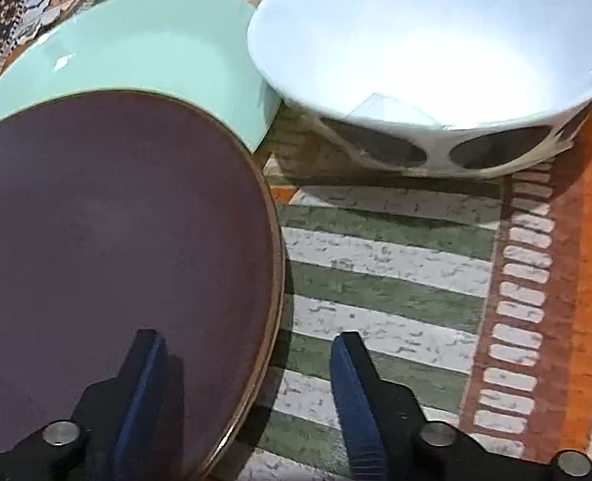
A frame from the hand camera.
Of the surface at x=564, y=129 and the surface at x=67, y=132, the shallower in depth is the surface at x=564, y=129.
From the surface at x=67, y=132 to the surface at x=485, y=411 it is 186 millimeters.
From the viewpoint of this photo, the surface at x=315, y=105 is 134 millimeters away.
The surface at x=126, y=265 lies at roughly 149 millimeters from the camera.
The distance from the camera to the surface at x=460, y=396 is 121 millimeters.
